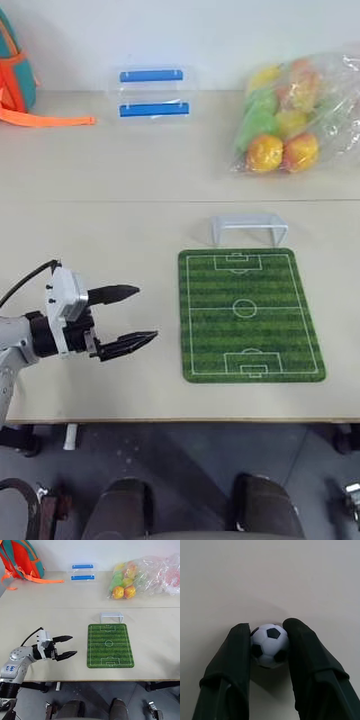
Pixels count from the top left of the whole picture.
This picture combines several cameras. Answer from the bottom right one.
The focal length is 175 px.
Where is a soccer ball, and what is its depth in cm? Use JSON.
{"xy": [270, 645], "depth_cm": 7.8}
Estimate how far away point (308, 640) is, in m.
0.070
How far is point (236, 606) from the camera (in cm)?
10.7
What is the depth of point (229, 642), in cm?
7.0
